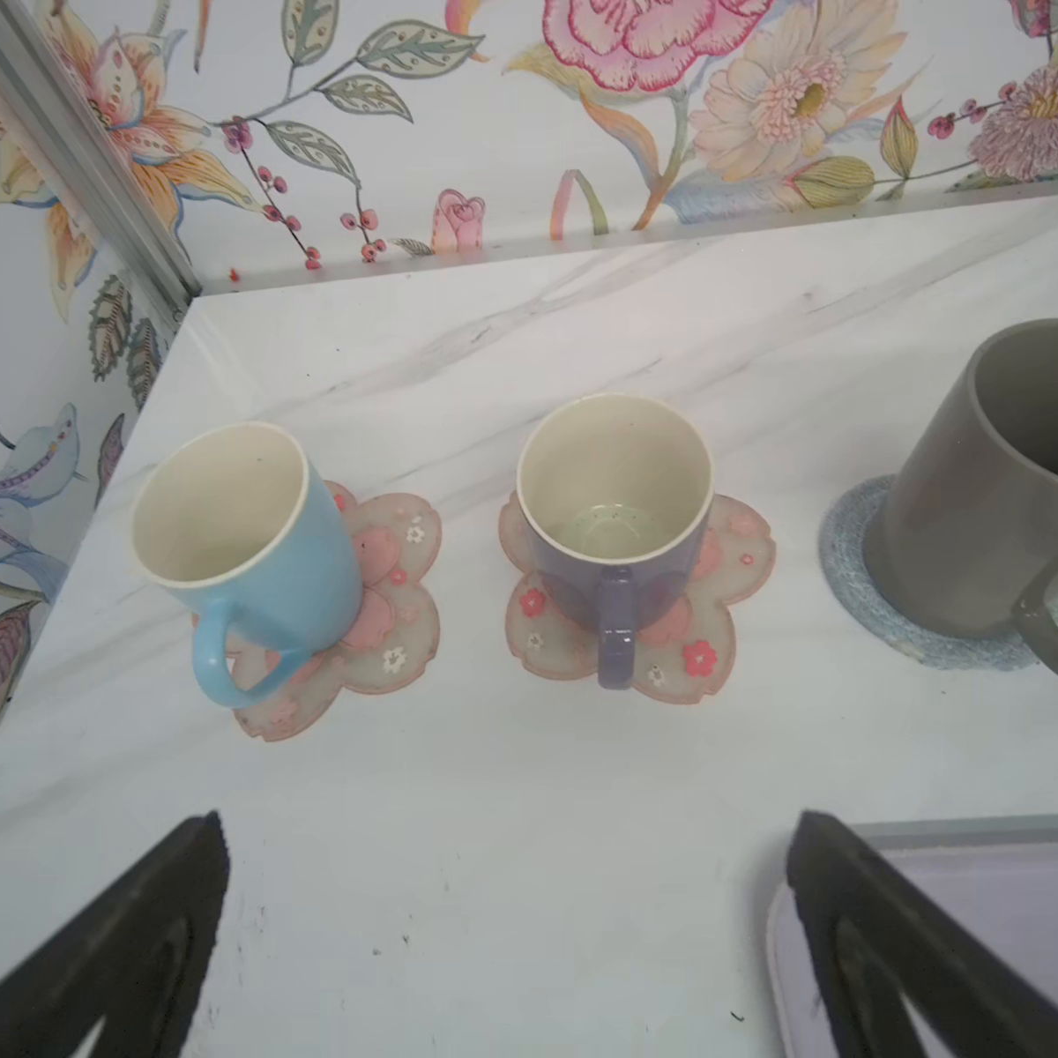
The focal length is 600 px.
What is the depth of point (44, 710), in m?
0.340
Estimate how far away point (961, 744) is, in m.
0.266
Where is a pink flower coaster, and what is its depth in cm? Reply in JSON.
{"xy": [391, 641], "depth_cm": 33.1}
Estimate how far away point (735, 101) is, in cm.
44.0
